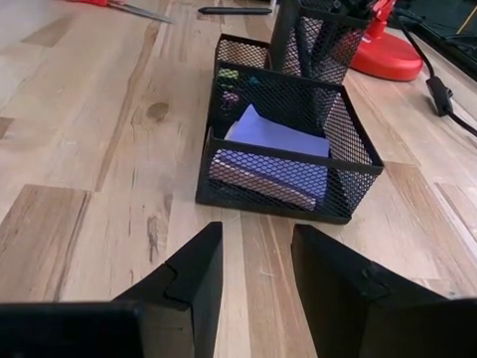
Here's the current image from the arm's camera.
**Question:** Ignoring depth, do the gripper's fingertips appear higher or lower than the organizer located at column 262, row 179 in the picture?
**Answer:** lower

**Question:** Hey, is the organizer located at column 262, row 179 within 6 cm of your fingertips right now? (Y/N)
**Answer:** N

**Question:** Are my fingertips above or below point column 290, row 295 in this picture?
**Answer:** above

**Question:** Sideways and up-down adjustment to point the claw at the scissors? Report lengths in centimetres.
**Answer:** left by 12.7, up by 11.4

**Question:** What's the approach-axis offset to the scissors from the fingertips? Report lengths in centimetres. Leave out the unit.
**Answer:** 39.8

